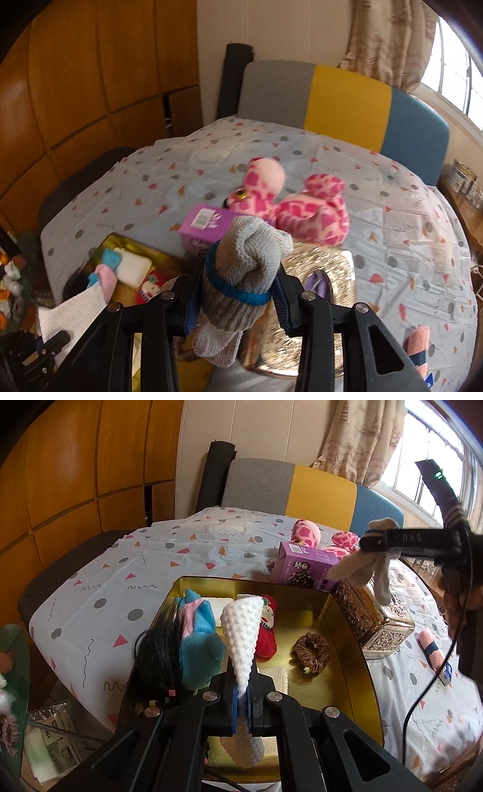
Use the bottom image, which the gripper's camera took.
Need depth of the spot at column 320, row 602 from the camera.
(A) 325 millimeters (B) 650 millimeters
(A) 325 millimeters
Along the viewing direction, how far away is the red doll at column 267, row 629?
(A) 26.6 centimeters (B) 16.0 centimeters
(A) 26.6 centimeters
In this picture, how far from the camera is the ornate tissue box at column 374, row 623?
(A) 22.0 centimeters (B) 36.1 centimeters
(A) 22.0 centimeters
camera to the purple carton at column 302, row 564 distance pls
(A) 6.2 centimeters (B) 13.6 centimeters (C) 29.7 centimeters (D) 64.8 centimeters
(C) 29.7 centimeters
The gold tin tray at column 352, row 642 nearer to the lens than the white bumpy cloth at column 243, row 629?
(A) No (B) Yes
(A) No
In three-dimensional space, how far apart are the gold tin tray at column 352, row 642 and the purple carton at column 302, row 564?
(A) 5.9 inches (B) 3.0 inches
(A) 5.9 inches
